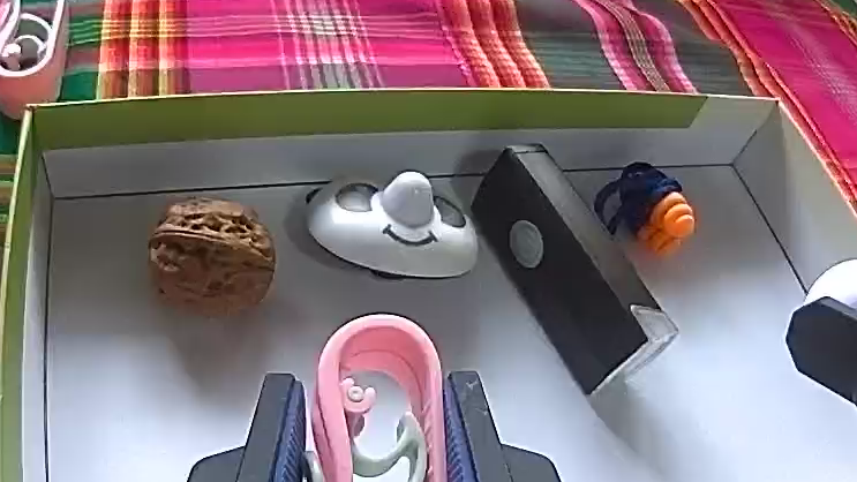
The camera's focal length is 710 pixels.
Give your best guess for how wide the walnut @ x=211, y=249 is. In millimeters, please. Around 29 mm, I'd say.
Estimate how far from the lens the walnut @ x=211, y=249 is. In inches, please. The depth is 6.1 in.
